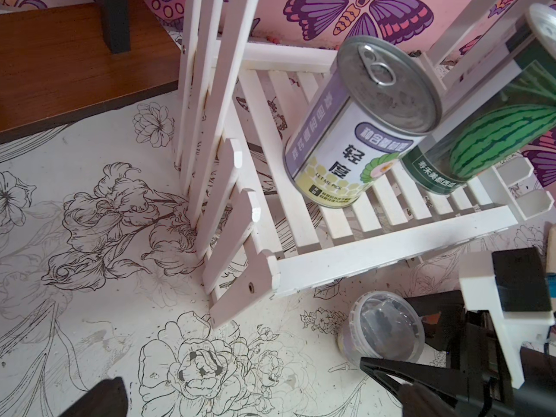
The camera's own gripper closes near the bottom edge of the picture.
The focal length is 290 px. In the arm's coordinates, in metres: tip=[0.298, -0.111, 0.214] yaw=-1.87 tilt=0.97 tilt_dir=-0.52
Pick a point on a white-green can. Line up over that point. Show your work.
White-green can: at (354, 137)
Spot straight below the gripper: (195, 393)
Offset right in the picture ~ 0.059 m
Offset up in the picture ~ 0.126 m
Picture right, in the arm's axes = (cos(yaw), sin(yaw)) = (cos(-1.87), sin(-1.87)) = (-0.295, -0.956)
Picture up, in the arm's axes = (-sin(yaw), cos(yaw)) = (0.956, -0.295)
Move = offset right * picture right + offset up * picture up = 0.059 * (-0.295, -0.956) + 0.126 * (0.956, -0.295) = (0.103, -0.094) m
Goal = tip + move = (0.298, -0.111) + (0.103, -0.094) = (0.401, -0.205) m
Length of the move = sqrt(0.103**2 + (-0.094)**2) = 0.139 m
Lined up already (within 0.02 m)? 0.139 >= 0.02, so no
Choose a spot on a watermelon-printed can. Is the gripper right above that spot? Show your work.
Watermelon-printed can: at (508, 114)
Spot straight below the gripper: (195, 393)
Offset right in the picture ~ 0.176 m
Offset up in the picture ~ 0.161 m
Picture right, in the arm's axes = (cos(yaw), sin(yaw)) = (cos(-1.87), sin(-1.87)) = (-0.295, -0.956)
Picture up, in the arm's axes = (-sin(yaw), cos(yaw)) = (0.956, -0.295)
Move = offset right * picture right + offset up * picture up = 0.176 * (-0.295, -0.956) + 0.161 * (0.956, -0.295) = (0.102, -0.216) m
Goal = tip + move = (0.298, -0.111) + (0.102, -0.216) = (0.400, -0.327) m
Length of the move = sqrt(0.102**2 + (-0.216)**2) = 0.239 m
Lined up (within 0.02 m)? 0.239 >= 0.02, so no
